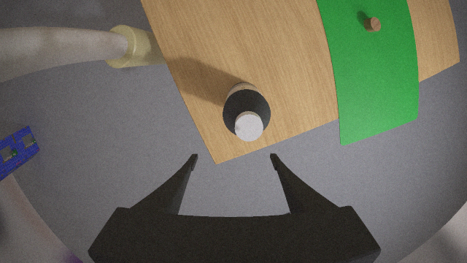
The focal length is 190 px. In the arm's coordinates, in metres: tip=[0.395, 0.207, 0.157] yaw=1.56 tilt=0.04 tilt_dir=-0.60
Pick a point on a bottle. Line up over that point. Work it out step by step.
Bottle: at (247, 120)
Spot straight below the gripper: (235, 130)
Error right in the picture ≈ 0.013 m
Error up in the picture ≈ 0.024 m
Picture right, in the arm's axes = (cos(yaw), sin(yaw)) = (cos(1.56), sin(1.56)) = (0.011, 1.000)
Picture up, in the arm's axes = (-sin(yaw), cos(yaw)) = (-1.000, 0.011)
Move = error right * picture right + error up * picture up = 0.013 * (0.011, 1.000) + 0.024 * (-1.000, 0.011) = (-0.024, 0.013) m
Target = tip + move = (0.395, 0.207) + (-0.024, 0.013) = (0.371, 0.220) m
Distance to move = sqrt((-0.024)^2 + 0.013^2) = 0.027 m
Already lined up (within 0.02 m)? 0.027 >= 0.02, so no
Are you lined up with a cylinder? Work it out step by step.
Cylinder: at (372, 24)
Spot straight below the gripper: (235, 130)
Error right in the picture ≈ 0.276 m
Error up in the picture ≈ 0.188 m
Picture right, in the arm's axes = (cos(yaw), sin(yaw)) = (cos(1.56), sin(1.56)) = (0.011, 1.000)
Picture up, in the arm's axes = (-sin(yaw), cos(yaw)) = (-1.000, 0.011)
Move = error right * picture right + error up * picture up = 0.276 * (0.011, 1.000) + 0.188 * (-1.000, 0.011) = (-0.185, 0.278) m
Target = tip + move = (0.395, 0.207) + (-0.185, 0.278) = (0.210, 0.485) m
Distance to move = sqrt((-0.185)^2 + 0.278^2) = 0.334 m
Lined up (within 0.02 m)? 0.334 >= 0.02, so no
